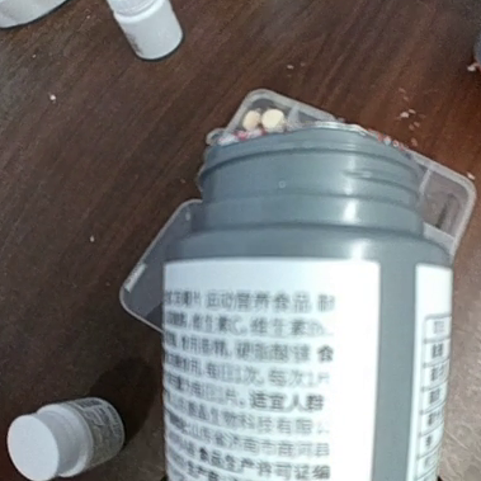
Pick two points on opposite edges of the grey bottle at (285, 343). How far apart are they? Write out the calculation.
Physical span ≈ 4.6 cm
Opposite edges: (163, 343), (449, 343)
Span in the image = 449 - 163 = 286 px
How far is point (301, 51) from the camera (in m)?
0.234
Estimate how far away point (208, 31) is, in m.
0.241
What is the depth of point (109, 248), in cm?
21.8
